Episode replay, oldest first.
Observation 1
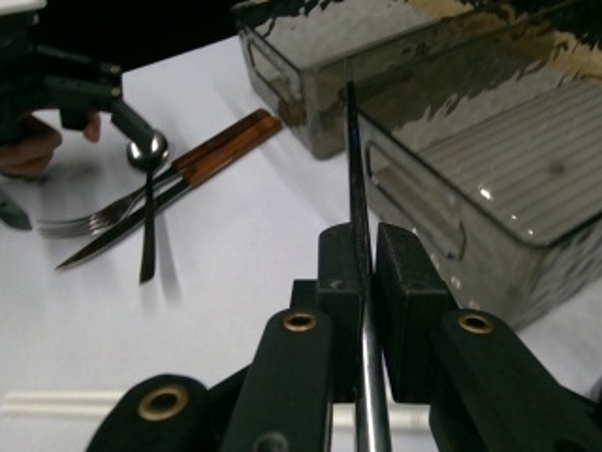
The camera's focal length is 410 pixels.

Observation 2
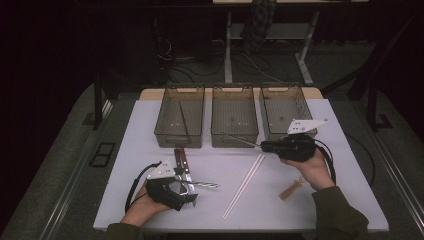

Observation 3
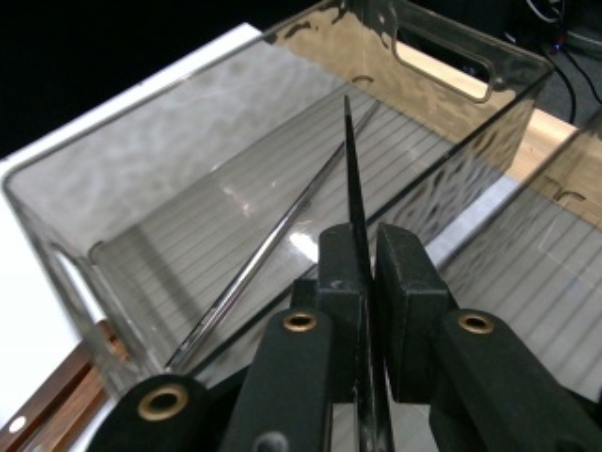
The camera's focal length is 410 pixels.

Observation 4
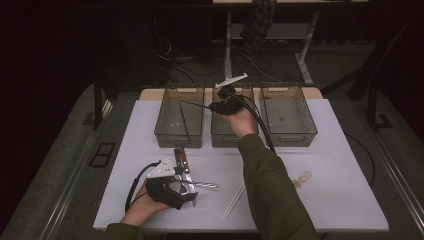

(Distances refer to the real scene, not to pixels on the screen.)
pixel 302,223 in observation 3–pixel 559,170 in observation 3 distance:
15.1 cm
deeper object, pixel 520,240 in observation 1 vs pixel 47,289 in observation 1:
pixel 47,289 in observation 1
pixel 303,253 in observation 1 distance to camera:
26.5 cm
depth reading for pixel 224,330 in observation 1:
23.7 cm
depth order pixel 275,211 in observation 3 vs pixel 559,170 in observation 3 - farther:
pixel 275,211 in observation 3
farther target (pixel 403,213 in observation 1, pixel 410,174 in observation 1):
pixel 403,213 in observation 1
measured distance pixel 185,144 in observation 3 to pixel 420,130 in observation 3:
16.8 cm
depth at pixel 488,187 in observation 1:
27.5 cm
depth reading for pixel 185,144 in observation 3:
27.7 cm
